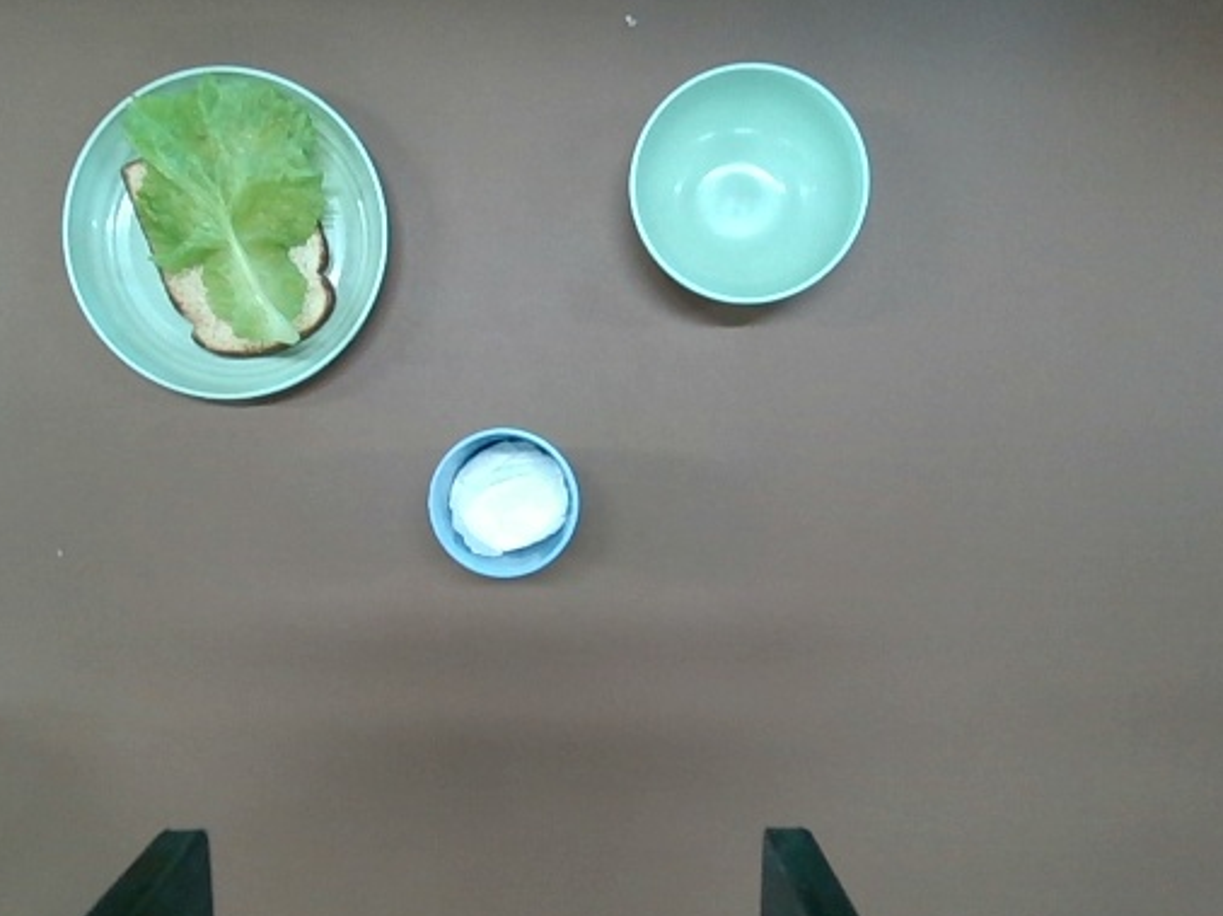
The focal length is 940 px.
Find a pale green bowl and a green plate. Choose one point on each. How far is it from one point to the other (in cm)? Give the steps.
Pale green bowl: at (748, 182), depth ≈ 56.8 cm
Green plate: at (114, 279), depth ≈ 57.8 cm
Difference across the image ≈ 39.4 cm
Depth difference = 57.8 - 56.8 = 1.0 cm
Total distance = sqrt(difference across the image^2 + depth difference^2) = sqrt(39.4^2 + 1.0^2) = 39.4 cm
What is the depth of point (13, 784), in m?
0.617
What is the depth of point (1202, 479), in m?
0.583
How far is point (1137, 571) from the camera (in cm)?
58.8
